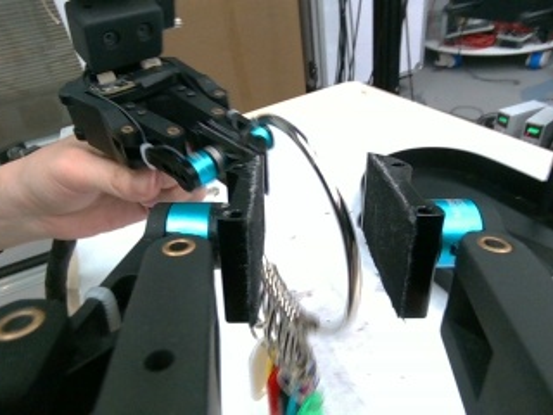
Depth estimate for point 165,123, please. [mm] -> 189 millimetres
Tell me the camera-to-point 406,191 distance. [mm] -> 91 millimetres
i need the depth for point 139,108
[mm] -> 199 millimetres
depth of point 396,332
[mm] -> 280 millimetres
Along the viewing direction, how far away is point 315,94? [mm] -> 732 millimetres
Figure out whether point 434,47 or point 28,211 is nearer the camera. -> point 28,211
